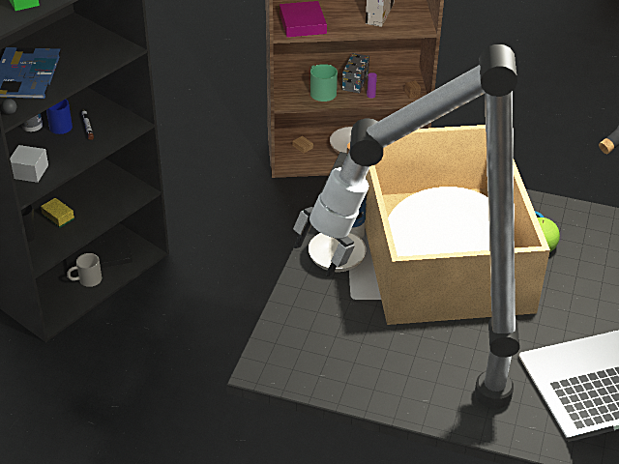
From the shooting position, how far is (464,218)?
2336 millimetres

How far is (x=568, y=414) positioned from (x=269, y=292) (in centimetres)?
164.8

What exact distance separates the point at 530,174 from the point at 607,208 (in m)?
1.556

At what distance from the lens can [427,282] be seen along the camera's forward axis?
2.144m

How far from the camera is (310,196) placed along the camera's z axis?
154.23 inches

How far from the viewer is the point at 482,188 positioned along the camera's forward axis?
2.519m

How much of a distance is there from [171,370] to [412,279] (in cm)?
136.4

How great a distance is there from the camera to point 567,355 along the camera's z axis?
84.24 inches

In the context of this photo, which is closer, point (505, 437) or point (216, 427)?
point (505, 437)

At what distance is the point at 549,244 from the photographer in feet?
7.618

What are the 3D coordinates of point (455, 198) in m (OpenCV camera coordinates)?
(0.305, -0.070, 2.372)

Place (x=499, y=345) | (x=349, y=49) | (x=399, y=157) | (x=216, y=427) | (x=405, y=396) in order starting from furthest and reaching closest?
(x=349, y=49) → (x=216, y=427) → (x=399, y=157) → (x=405, y=396) → (x=499, y=345)

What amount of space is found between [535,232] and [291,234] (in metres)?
1.676

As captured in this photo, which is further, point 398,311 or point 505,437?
point 398,311

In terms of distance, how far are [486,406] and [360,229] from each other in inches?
19.79

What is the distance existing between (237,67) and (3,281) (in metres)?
1.531

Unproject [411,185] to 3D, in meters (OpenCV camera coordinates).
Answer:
(0.225, -0.103, 2.490)

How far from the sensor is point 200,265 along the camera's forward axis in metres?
3.654

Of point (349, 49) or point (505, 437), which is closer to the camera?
point (505, 437)

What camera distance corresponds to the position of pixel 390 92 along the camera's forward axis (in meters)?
3.891

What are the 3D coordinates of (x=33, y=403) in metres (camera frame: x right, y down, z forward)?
(-0.786, 0.489, 3.220)

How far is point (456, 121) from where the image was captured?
4256mm

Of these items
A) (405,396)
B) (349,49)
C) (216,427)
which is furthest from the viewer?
(349,49)
